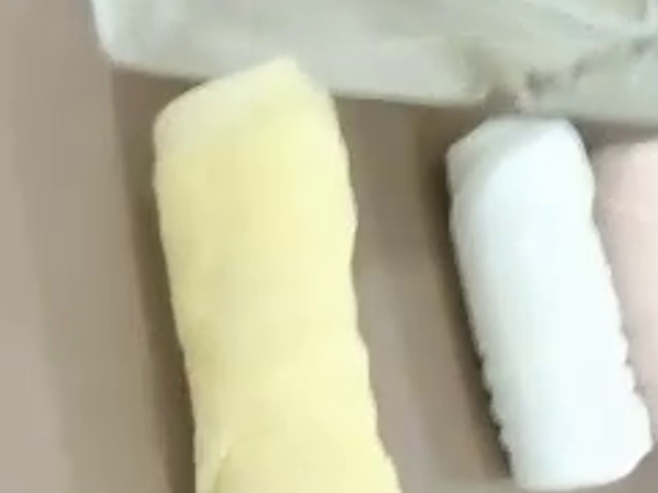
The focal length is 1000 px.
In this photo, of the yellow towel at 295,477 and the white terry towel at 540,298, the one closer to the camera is the yellow towel.
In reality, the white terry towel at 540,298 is 8 centimetres wide.
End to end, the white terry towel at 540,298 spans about 21 centimetres.
